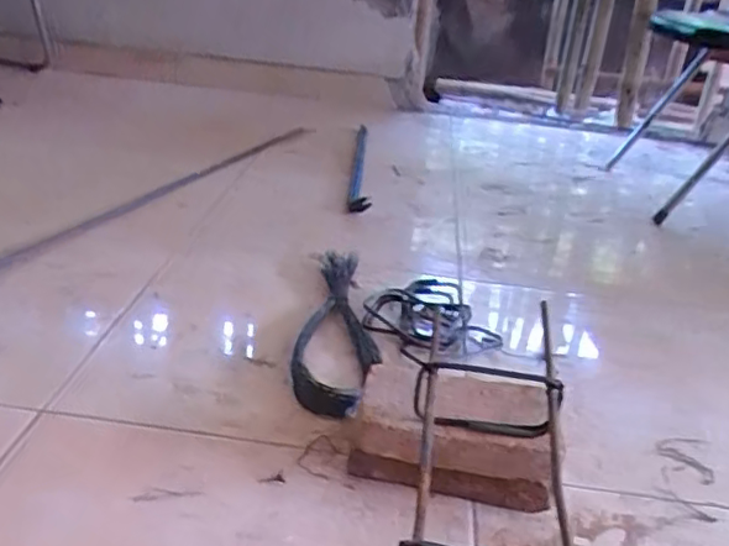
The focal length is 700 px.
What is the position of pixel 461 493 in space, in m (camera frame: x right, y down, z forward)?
(0.105, 0.238, 0.757)

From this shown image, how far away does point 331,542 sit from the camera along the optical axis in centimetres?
68.4

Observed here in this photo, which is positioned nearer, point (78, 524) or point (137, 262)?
point (78, 524)

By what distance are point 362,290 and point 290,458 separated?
404mm

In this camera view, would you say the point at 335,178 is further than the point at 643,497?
Yes

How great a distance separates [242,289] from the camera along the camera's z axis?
42.41 inches

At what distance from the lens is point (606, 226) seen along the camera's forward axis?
1.78m

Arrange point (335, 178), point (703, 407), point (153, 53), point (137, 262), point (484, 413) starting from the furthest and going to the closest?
point (153, 53) > point (335, 178) > point (137, 262) > point (703, 407) > point (484, 413)

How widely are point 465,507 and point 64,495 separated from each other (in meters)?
0.41

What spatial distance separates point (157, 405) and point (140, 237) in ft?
1.43

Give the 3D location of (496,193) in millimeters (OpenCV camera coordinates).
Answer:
(314, -190, 1675)

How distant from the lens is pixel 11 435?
0.76 m

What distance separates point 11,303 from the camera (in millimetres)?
975

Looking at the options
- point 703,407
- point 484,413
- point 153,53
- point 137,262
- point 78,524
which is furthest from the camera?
point 153,53

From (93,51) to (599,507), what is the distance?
1.52 metres

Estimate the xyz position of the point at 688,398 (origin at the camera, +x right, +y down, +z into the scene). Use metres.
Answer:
(0.457, 0.177, 0.987)

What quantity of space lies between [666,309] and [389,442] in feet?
2.50

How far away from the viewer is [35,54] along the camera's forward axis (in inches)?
66.61

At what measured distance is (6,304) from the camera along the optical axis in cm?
97.3

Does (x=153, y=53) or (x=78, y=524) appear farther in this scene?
(x=153, y=53)

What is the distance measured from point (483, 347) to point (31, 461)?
2.024 feet

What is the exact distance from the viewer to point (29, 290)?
3.259 ft

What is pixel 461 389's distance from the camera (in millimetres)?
781
